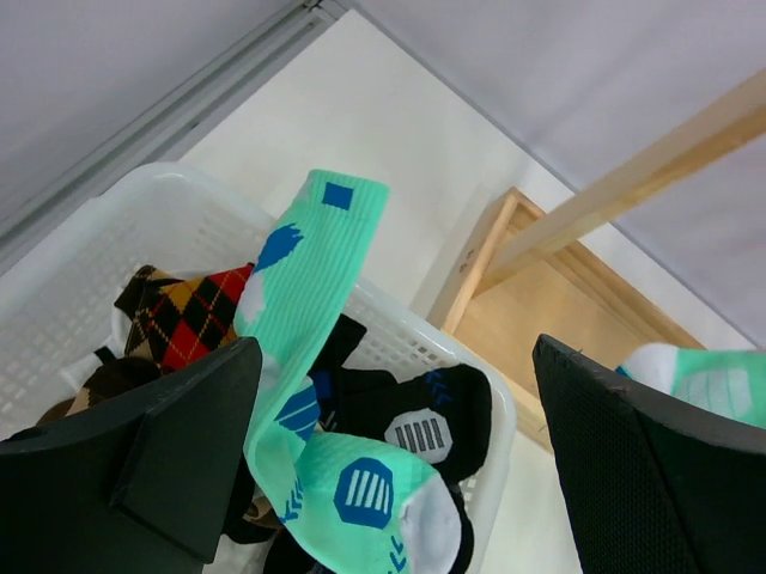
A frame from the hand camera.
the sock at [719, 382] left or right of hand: right
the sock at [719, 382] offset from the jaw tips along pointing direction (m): 0.10
